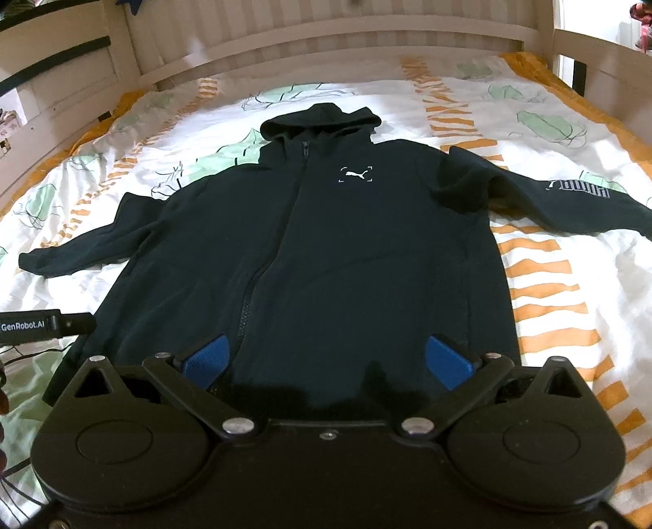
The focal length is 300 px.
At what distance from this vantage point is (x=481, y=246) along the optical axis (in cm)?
27.2

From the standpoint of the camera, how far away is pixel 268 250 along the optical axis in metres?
0.323

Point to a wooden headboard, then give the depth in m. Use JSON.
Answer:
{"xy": [326, 49], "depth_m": 1.007}

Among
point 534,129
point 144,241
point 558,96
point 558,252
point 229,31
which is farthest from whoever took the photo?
point 229,31

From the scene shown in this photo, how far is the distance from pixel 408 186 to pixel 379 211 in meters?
0.064

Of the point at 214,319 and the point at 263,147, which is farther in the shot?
the point at 263,147

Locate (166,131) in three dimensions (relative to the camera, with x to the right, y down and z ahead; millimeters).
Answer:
(-524, -445, 800)

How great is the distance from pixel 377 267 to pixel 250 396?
0.518ft

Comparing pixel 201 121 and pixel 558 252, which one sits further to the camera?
pixel 201 121

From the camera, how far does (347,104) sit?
0.643 m

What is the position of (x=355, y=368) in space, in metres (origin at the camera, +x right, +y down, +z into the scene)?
(0.018, 0.071, 0.211)

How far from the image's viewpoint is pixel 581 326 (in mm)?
184

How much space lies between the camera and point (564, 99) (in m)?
0.563

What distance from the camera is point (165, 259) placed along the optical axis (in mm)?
333

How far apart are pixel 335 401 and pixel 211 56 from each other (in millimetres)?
1404

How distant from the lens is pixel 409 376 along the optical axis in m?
0.199

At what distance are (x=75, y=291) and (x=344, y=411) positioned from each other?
42.5 centimetres

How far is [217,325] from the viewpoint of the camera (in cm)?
26.2
